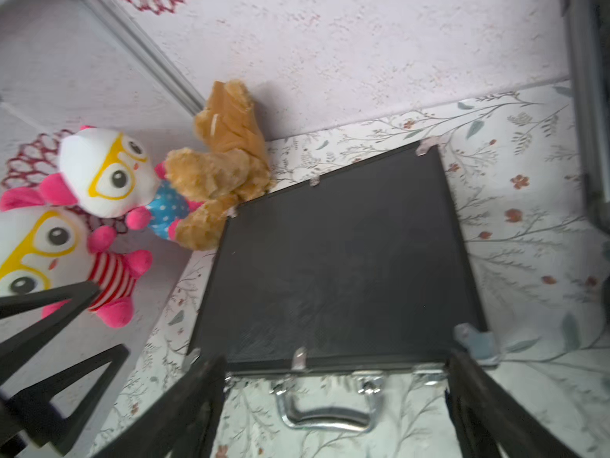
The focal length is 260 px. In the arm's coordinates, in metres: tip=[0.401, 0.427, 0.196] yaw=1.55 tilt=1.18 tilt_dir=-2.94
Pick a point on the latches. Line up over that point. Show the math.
Latches: pixel (298, 357)
Where the gripper would land: (436, 408)
Offset right in the image ≈ -0.094 m
Offset up in the image ≈ 0.033 m
Image right, in the arm's axes = (cos(yaw), sin(yaw)) = (cos(1.55), sin(1.55)) = (0.021, 1.000)
Image up, in the arm's axes = (-sin(yaw), cos(yaw)) = (-1.000, 0.021)
Move = offset right × image right + offset up × image up = -0.094 × (0.021, 1.000) + 0.033 × (-1.000, 0.021) = (-0.035, -0.093) m
New position = tip + move = (0.401, 0.427) + (-0.035, -0.093) = (0.366, 0.334) m
Length of the move = √((-0.035)² + (-0.093)²) = 0.099 m
Lined up already (within 0.02 m)? 0.099 ≥ 0.02, so no
